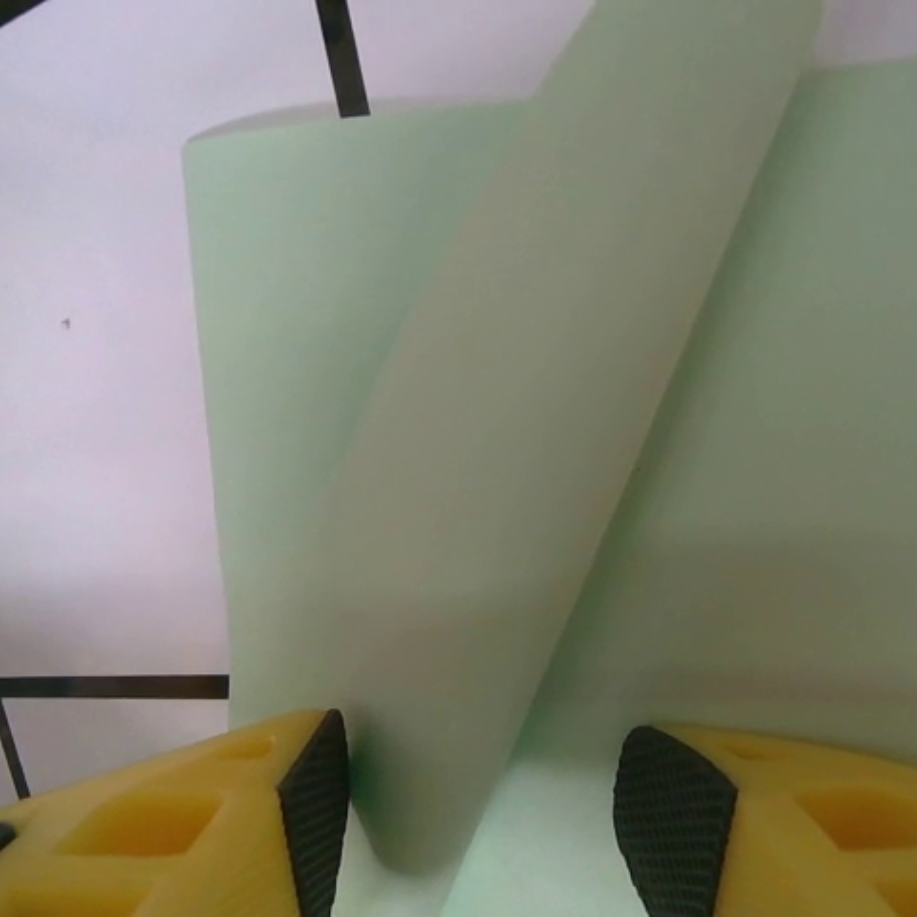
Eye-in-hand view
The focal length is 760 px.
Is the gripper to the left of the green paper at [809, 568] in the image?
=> yes
